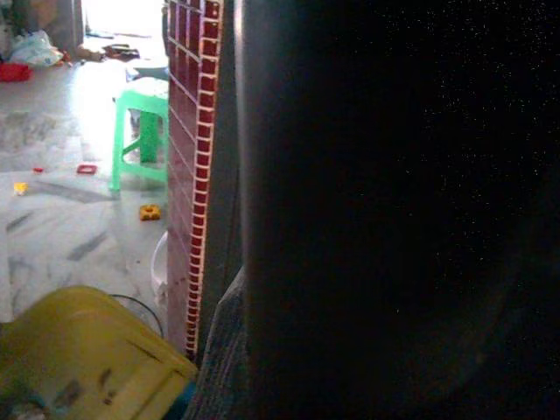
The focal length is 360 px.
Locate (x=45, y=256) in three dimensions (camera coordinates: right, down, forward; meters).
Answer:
(-0.690, 0.154, 1.047)

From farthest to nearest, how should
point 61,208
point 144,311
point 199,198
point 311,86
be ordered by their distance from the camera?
point 61,208 → point 144,311 → point 199,198 → point 311,86

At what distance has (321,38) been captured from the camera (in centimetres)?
4.5

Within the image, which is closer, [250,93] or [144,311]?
[250,93]

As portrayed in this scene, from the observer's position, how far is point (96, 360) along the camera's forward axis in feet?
1.625

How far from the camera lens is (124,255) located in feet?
3.618

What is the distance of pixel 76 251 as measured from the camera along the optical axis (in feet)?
3.564

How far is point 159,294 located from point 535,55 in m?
0.984

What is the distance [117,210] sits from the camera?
1280 millimetres

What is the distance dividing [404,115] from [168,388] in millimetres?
562

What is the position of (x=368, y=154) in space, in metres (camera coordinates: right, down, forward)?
(0.013, -0.007, 0.051)

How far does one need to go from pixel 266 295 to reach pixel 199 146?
36.8cm

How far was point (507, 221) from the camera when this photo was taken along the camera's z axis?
0.055m

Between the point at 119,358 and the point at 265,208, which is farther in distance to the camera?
the point at 119,358

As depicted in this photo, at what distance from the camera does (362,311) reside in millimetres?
62

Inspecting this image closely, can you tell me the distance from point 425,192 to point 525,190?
0.015 m

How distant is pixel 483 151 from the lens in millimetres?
50

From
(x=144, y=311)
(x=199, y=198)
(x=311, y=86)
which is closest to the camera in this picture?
(x=311, y=86)

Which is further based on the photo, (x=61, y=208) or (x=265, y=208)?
(x=61, y=208)

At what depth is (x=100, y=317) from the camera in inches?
19.44

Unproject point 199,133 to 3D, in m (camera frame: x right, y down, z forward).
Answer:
(-0.090, -0.082, 0.406)

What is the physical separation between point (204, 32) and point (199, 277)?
0.334m

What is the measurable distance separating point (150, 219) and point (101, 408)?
0.848 meters
